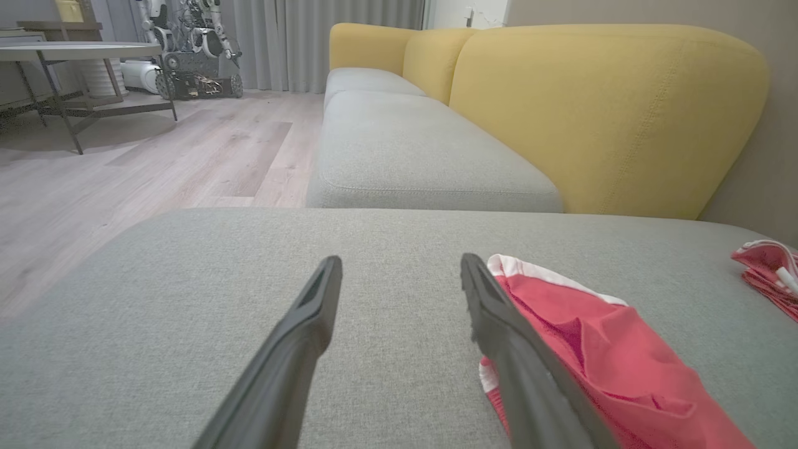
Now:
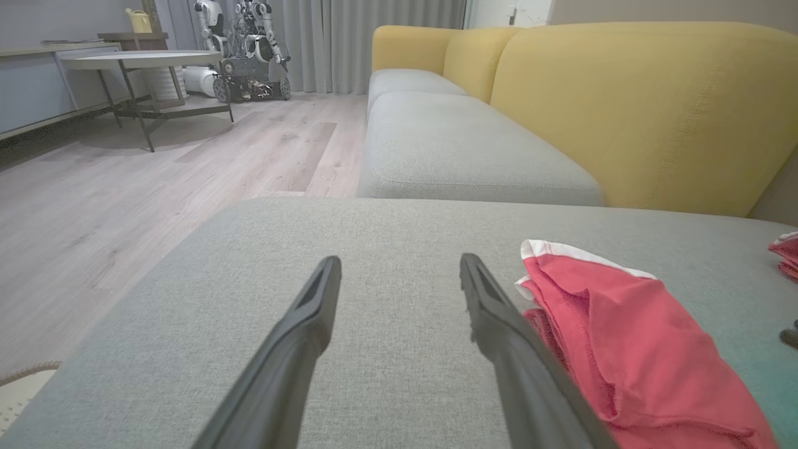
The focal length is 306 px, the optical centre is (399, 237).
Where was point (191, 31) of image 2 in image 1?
[131, 22]
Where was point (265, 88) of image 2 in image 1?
[214, 85]
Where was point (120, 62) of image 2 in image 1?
[39, 54]
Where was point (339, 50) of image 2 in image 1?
[295, 47]
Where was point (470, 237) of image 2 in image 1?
[422, 256]
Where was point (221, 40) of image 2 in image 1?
[164, 32]
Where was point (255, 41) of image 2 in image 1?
[203, 34]
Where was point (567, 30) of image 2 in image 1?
[522, 31]
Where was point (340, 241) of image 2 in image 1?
[267, 265]
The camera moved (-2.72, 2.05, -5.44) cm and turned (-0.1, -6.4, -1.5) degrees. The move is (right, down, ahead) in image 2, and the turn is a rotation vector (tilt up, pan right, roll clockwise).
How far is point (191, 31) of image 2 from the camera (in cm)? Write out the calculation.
Match in image 1: (131, 22)
Lens distortion: too large to triangulate
Depth by eye ≈ 296.2 cm
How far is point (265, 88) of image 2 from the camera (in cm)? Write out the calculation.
Match in image 1: (214, 85)
Lens distortion: small
Without the rotation = (214, 85) rotated by (0.1, 6.4, 1.5) degrees = (261, 89)
Shift in x = 261 − 265 = -4 px, too small to triangulate
Depth by eye ≈ 287.4 cm
